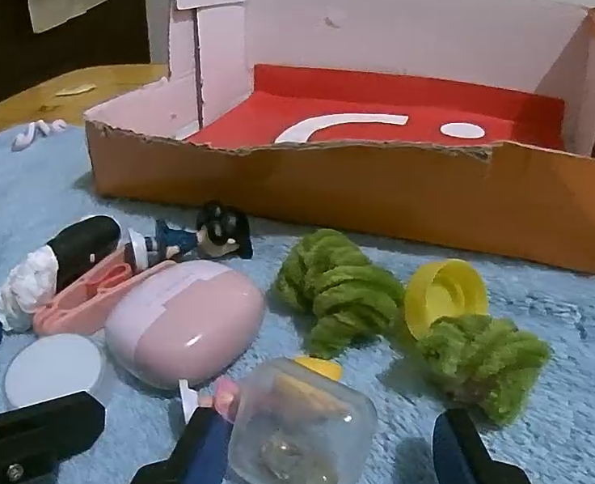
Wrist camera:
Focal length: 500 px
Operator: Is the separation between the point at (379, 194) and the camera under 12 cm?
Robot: no
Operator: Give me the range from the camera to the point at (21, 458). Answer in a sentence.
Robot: The scene depth at the point at (21, 458) is 10.3 cm.
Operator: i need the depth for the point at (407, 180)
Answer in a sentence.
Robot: The distance from the camera to the point at (407, 180) comes out to 19.0 cm.
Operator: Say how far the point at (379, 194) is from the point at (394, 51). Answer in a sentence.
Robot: From the point at (379, 194) to the point at (394, 51) it is 22.3 cm.
